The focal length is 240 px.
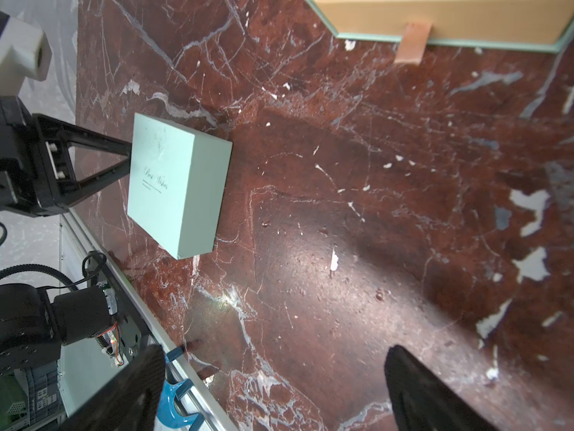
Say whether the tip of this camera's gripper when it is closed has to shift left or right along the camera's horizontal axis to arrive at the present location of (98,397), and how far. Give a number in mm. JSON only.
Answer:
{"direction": "left", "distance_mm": 48}

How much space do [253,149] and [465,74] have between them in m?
0.124

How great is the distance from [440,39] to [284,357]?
0.193m

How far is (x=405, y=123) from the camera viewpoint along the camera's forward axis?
0.403ft

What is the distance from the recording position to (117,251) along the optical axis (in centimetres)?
34.2

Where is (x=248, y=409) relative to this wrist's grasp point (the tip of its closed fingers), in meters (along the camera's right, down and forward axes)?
(-0.028, 0.102, 0.108)

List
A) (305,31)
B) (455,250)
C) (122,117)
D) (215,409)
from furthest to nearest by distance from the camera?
(122,117) > (215,409) > (305,31) > (455,250)

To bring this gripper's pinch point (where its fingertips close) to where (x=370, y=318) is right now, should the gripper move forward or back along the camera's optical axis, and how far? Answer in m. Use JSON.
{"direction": "forward", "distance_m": 0.045}

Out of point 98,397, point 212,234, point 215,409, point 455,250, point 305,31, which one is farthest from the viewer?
point 215,409

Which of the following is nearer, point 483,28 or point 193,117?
point 483,28

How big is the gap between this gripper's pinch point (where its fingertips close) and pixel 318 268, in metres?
0.069

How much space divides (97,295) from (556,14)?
45.6 centimetres

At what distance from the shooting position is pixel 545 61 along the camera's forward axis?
0.316 feet

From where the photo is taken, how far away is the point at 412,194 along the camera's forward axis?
124 millimetres

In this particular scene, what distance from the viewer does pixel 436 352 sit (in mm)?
123

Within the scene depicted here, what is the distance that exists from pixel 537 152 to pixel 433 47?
5.9 centimetres

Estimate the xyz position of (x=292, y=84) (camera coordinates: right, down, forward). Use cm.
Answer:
(0.3, -7.9, 15.7)

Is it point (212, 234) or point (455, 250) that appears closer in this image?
point (455, 250)

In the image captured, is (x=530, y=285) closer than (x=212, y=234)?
Yes

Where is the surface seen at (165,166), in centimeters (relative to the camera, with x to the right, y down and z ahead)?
(-9.6, -3.6, 18.5)

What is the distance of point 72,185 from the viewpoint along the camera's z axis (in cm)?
18.5

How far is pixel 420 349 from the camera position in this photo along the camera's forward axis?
127 mm

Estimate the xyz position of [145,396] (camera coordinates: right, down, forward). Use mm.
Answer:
(-48, 57, 79)

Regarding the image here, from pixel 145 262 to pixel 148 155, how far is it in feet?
0.492

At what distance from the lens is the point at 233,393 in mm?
213

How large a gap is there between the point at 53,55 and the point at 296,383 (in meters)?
0.628

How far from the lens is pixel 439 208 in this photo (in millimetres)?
118
